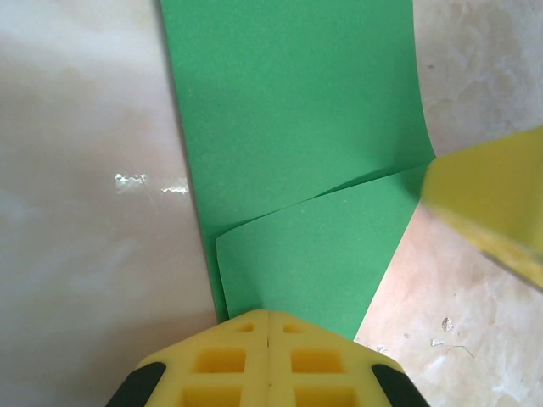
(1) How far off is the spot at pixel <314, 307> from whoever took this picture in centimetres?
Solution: 10.6
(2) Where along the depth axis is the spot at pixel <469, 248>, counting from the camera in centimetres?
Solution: 16.1
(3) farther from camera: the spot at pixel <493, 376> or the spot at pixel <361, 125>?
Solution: spot at pixel <493, 376>
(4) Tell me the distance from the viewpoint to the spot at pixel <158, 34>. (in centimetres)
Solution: 7.5
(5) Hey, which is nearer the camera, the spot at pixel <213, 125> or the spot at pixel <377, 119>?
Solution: spot at pixel <213, 125>
